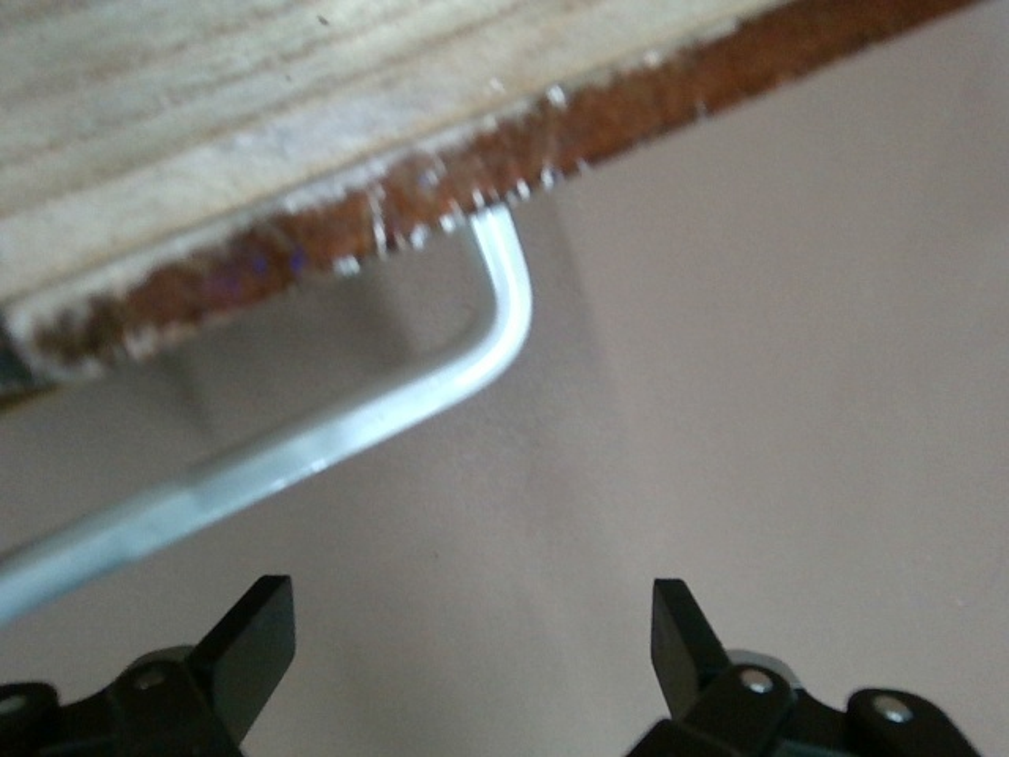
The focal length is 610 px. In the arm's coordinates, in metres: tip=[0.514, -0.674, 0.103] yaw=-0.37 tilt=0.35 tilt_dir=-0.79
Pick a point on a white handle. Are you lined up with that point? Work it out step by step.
White handle: pixel (396, 402)
Where the gripper would land: (404, 474)
Offset right in the image ≈ -0.014 m
Offset up in the image ≈ 0.057 m
Image right, in the arm's axes = (cos(yaw), sin(yaw)) = (cos(-0.37), sin(-0.37)) = (0.932, -0.362)
Image up, in the arm's axes = (-sin(yaw), cos(yaw)) = (0.362, 0.932)
Move = offset right × image right + offset up × image up = -0.014 × (0.932, -0.362) + 0.057 × (0.362, 0.932) = (0.008, 0.058) m
Goal = tip + move = (0.514, -0.674) + (0.008, 0.058) = (0.522, -0.616) m
Length of the move = √(0.008² + 0.058²) = 0.059 m
Lined up (within 0.02 m)? 0.059 ≥ 0.02, so no
